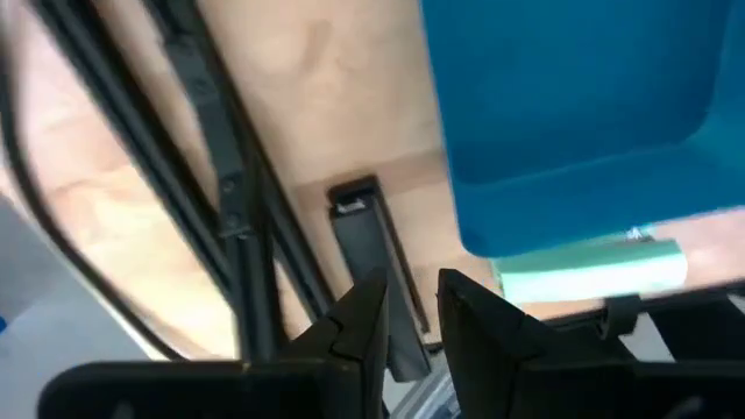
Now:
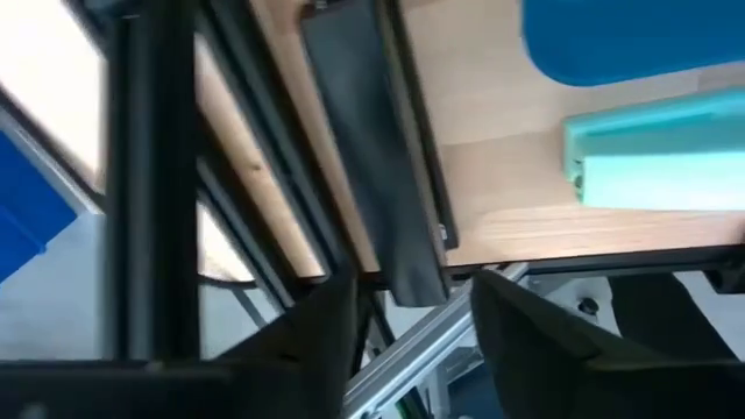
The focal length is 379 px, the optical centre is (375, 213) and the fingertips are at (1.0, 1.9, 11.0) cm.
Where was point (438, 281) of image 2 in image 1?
[421, 355]
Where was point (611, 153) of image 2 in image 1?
[520, 271]
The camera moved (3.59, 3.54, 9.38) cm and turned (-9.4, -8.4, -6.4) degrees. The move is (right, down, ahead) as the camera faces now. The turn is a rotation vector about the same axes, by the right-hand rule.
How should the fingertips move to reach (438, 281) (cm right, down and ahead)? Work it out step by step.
Same point in image 1: (421, 355)
Lens distortion: small
Without the rotation = (421, 355) rotated by (9.4, 8.4, 6.4) degrees = (463, 297)
Disparity in x = 463 - 438 = 25 px
Pixels from centre = 463 - 375 = 88 px
Depth = (focal length * move right - pixels from centre * move ahead) / disparity = (379 * 3.59 - 88 * 9.38) / 25 = (1360.61 - 825.44) / 25 = 535.17 / 25 = 21.4 cm
Right of the camera = (x - centre x) * depth / focal length = (438 - 375) * 21.4 / 379 = 3.6 cm
Down from the camera = (y - centre y) * depth / focal length = (281 - 213) * 21.4 / 379 = 3.8 cm
From the fingertips = (right, down, depth) - fingertips = (3.6, 3.8, 21.4) - (1.0, 1.9, 11.0) = (2.6, 1.9, 10.4) cm
If I closed now, would that point be between the fingertips? no
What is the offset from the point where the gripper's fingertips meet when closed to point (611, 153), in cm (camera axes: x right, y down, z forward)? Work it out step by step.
Same point in image 1: (520, 271)
Lens distortion: small
Without the rotation = (520, 271) rotated by (9.4, 8.4, 6.4) degrees = (581, 230)
Disparity in y = 230 - 153 = 77 px
Pixels from centre = 230 - 213 = 17 px
Depth = (focal length * move down - pixels from centre * move ahead) / disparity = (379 * 3.54 - 17 * 9.38) / 77 = (1341.66 - 159.46) / 77 = 1182.2 / 77 = 15.4 cm
Right of the camera ~ 9.8 cm
Down from the camera ~ -2.5 cm
From the fingertips = (right, down, depth) - fingertips = (9.8, -2.5, 15.4) - (1.0, 1.9, 11.0) = (8.8, -4.4, 4.4) cm
If I closed now, would that point be between the fingertips? no
